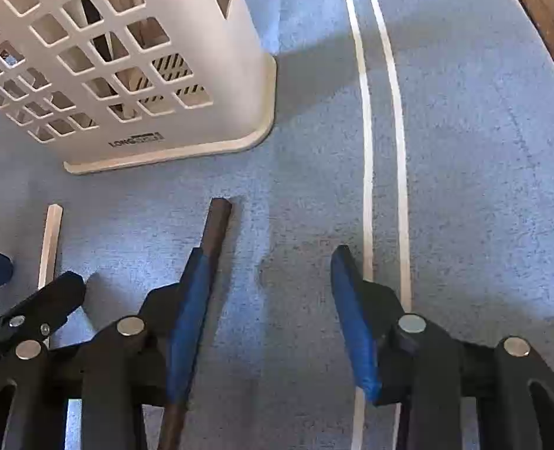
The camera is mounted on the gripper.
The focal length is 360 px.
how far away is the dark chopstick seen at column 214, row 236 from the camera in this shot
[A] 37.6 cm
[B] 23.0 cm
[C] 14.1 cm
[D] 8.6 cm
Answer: C
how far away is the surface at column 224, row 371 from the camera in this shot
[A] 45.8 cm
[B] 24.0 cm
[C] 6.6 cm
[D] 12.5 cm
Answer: D
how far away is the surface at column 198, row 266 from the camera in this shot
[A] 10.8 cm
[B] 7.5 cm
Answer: A
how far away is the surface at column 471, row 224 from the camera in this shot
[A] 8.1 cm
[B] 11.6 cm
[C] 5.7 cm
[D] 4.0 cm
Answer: B
